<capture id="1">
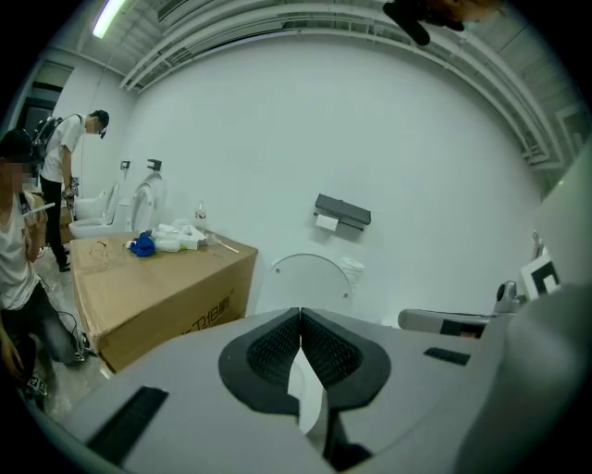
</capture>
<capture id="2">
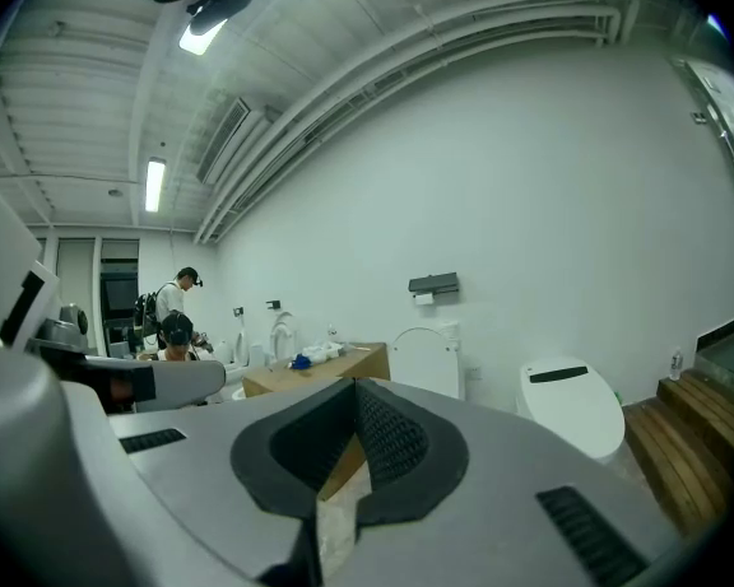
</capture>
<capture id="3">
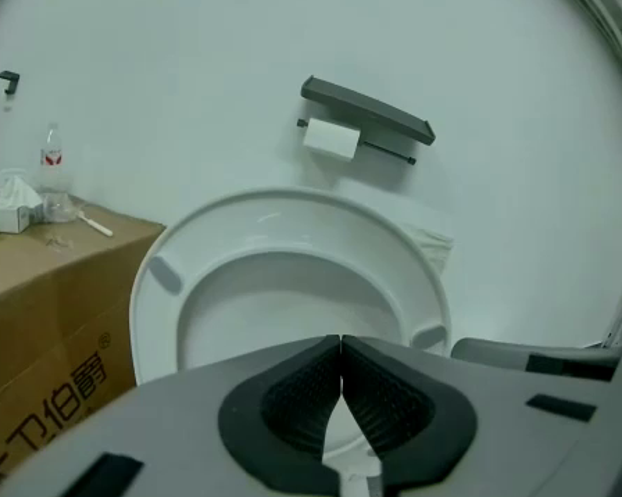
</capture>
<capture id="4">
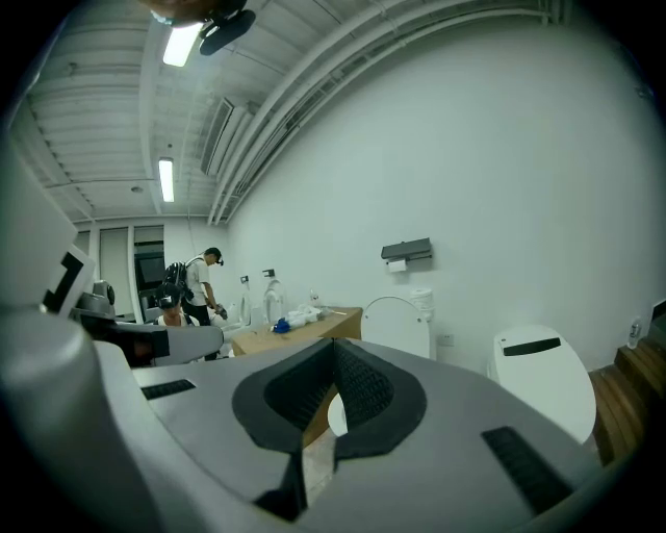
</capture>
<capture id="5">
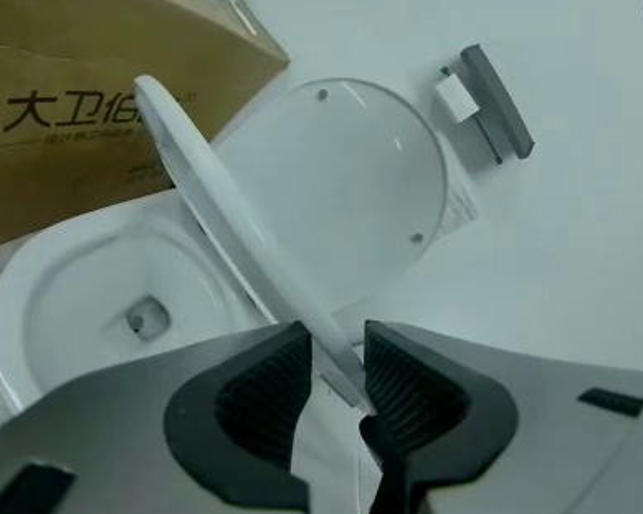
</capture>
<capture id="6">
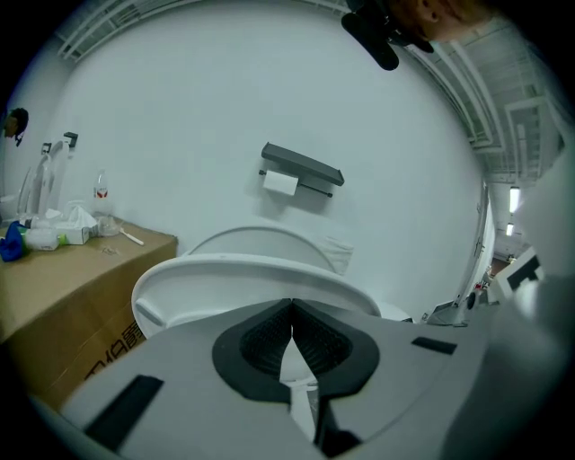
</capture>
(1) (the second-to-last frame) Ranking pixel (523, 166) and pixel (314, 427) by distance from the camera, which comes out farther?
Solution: Pixel (314, 427).
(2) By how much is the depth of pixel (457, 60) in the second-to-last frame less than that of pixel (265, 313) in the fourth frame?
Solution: 111.4 centimetres.
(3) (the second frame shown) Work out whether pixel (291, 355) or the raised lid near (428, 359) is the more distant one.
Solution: Pixel (291, 355).
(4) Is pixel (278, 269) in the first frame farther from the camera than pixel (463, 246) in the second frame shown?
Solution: Nope.
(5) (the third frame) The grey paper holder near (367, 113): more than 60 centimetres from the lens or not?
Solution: Nope.
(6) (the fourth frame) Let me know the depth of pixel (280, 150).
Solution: 160.0 centimetres.
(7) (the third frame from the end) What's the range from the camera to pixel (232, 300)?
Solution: 340.4 centimetres.
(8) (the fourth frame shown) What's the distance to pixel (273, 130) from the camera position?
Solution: 133.3 centimetres.
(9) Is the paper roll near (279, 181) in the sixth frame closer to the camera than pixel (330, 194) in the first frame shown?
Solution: Yep.
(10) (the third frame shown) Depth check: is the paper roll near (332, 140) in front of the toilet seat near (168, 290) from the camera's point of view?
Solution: Nope.
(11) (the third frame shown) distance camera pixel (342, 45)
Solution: 35.8 centimetres.
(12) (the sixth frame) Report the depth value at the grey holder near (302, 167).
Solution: 39.5 centimetres.
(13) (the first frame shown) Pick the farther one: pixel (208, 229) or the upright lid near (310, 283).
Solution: Pixel (208, 229).
